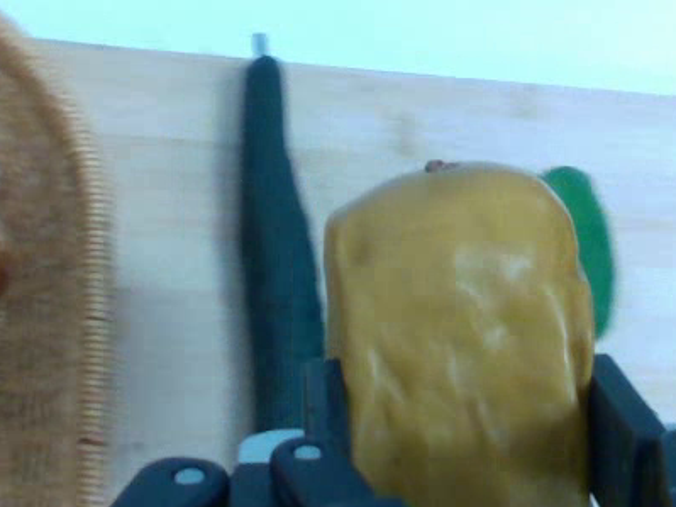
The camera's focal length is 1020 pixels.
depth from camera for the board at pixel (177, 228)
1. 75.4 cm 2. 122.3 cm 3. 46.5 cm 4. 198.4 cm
3
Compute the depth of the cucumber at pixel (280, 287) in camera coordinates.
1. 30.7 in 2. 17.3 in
2
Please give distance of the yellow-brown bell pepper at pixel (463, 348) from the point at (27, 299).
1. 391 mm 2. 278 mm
2
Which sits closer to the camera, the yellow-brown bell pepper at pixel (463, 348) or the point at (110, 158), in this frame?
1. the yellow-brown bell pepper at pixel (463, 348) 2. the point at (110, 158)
1
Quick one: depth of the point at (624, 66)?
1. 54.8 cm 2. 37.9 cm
1
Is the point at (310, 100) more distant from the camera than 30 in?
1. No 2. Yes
1
